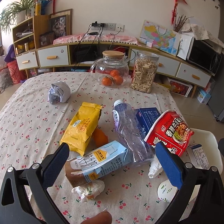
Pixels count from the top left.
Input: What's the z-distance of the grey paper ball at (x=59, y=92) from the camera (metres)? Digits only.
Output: 0.282
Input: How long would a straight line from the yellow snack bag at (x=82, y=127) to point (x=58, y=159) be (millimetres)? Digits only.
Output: 139
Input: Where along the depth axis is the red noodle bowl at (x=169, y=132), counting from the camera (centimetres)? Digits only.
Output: 18.5
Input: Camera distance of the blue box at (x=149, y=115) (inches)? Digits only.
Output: 10.2
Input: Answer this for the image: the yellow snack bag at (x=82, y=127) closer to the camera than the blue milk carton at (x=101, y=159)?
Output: no
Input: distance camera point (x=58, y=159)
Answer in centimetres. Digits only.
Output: 8.0
